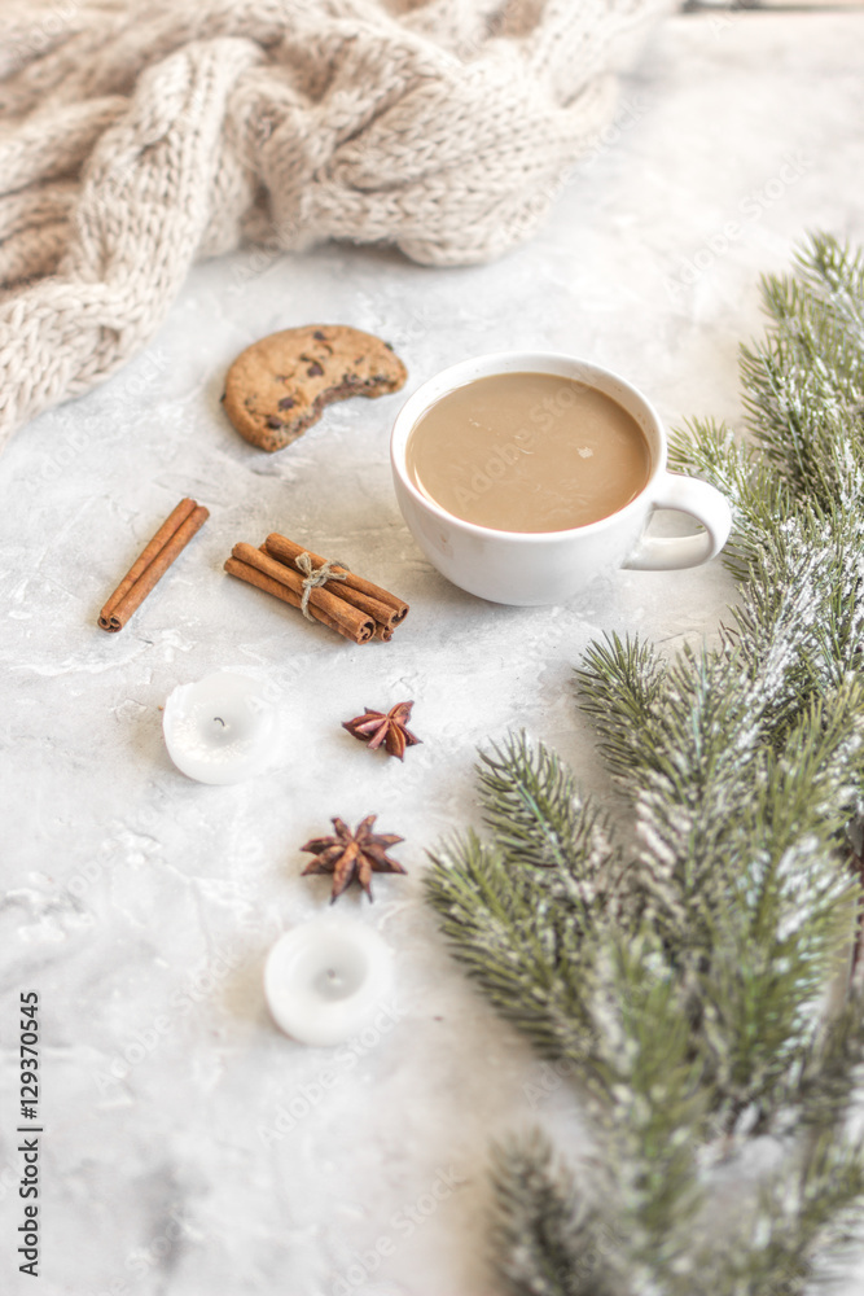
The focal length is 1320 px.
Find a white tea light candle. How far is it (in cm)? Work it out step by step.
Location: (327, 980)
Edges: (277, 1024), (377, 935)
Span in pixels = √((377 - 277)² + (1024 - 935)²) = 134 px
Actual span ≈ 3.9 cm
Distance from the camera = focal length × actual span / span in pixels = 1320 × 3.9 / 134 = 38.4 cm
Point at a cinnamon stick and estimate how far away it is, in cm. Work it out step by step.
Location: (316, 595)
Edges: (235, 544), (372, 635)
Span in pixels = √((372 - 235)² + (635 - 544)²) = 164 px
Actual span ≈ 5.8 cm
Distance from the camera = focal length × actual span / span in pixels = 1320 × 5.8 / 164 = 46.7 cm
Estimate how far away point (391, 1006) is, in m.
0.39
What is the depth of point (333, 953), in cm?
39.2
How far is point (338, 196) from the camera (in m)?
0.56
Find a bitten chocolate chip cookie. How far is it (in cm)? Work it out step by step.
Location: (305, 379)
Edges: (226, 408), (391, 349)
Span in pixels = √((391 - 226)² + (408 - 349)²) = 175 px
Actual span ≈ 7.1 cm
Distance from the camera = focal length × actual span / span in pixels = 1320 × 7.1 / 175 = 53.6 cm
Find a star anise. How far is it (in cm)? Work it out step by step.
Location: (352, 856)
Edges: (306, 866), (404, 839)
Span in pixels = √((404 - 306)² + (866 - 839)²) = 102 px
Actual span ≈ 3.2 cm
Distance from the camera = focal length × actual span / span in pixels = 1320 × 3.2 / 102 = 41.4 cm
